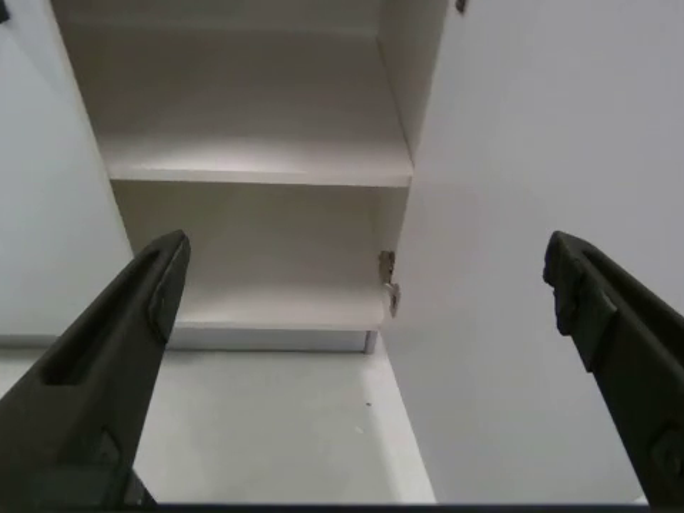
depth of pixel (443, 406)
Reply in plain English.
52.9 cm, roughly.

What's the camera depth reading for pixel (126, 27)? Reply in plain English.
Estimated at 78.8 cm.

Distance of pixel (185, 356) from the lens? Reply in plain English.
Around 82.2 cm.

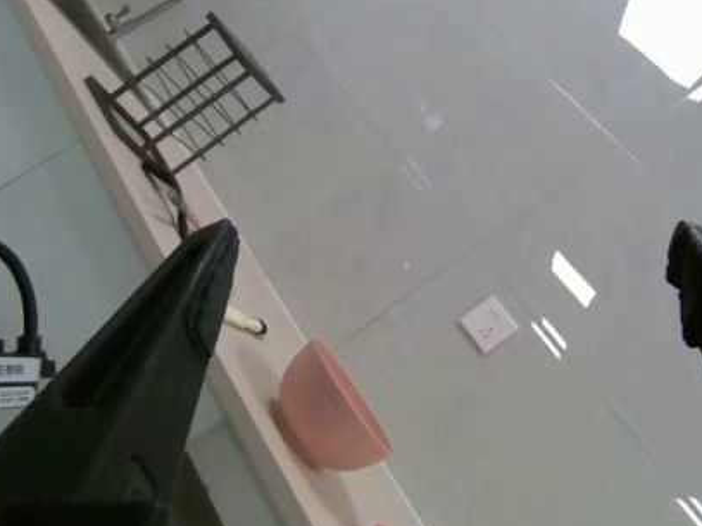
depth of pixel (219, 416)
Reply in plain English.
53.0 cm, roughly.

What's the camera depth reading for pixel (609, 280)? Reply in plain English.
Estimated at 107.2 cm.

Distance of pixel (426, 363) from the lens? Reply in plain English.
Around 110.8 cm.

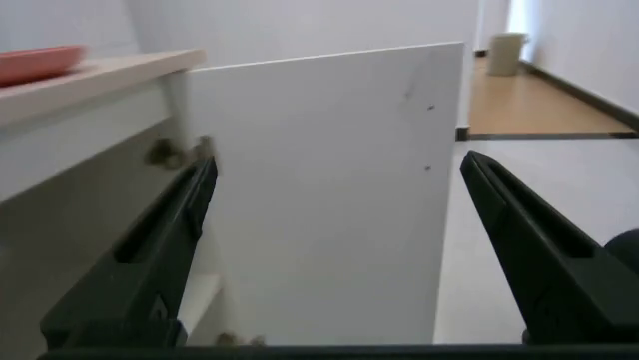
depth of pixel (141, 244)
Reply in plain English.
8.6 cm, roughly.

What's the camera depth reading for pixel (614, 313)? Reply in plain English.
Estimated at 6.6 cm.

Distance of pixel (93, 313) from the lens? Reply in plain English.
Around 6.5 cm.

